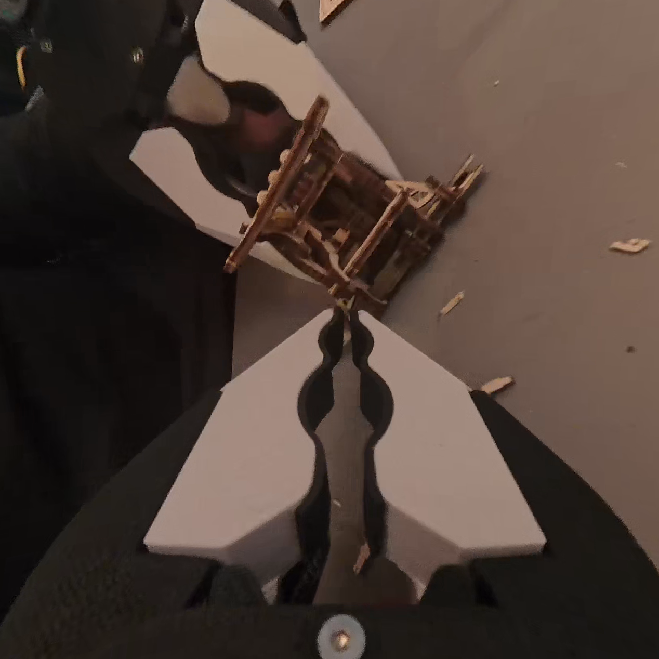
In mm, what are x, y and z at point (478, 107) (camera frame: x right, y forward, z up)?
(60, 171, 89)

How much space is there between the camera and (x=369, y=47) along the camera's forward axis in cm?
23.3

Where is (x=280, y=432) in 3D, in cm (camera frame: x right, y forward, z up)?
(-1.0, 8.3, -2.1)

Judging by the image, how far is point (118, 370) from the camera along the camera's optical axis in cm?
28.5

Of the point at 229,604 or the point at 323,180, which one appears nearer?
the point at 229,604

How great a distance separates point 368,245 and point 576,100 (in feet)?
0.276

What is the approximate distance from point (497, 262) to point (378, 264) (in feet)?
0.151

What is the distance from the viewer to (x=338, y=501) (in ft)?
0.571

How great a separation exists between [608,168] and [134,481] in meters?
0.153

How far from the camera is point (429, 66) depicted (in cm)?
19.7

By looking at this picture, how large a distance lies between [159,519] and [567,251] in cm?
13.4

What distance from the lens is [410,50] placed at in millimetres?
209

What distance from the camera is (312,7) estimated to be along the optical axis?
28.8 cm

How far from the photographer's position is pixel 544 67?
154mm

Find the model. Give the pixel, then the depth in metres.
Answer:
(351, 221), 0.168 metres

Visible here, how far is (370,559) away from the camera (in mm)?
154
